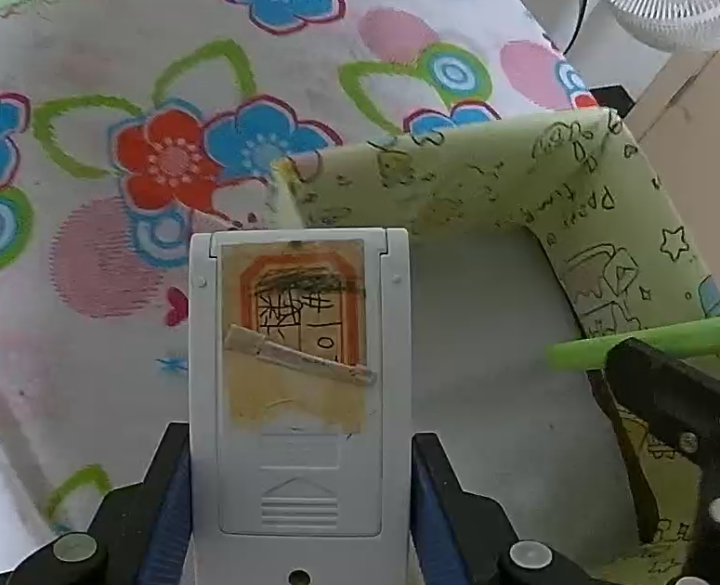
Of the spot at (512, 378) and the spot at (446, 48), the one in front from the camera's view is the spot at (512, 378).
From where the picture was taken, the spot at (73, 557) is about 7 cm away.
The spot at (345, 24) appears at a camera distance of 34 cm.
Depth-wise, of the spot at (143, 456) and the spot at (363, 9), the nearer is the spot at (143, 456).
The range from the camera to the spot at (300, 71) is 32 cm.
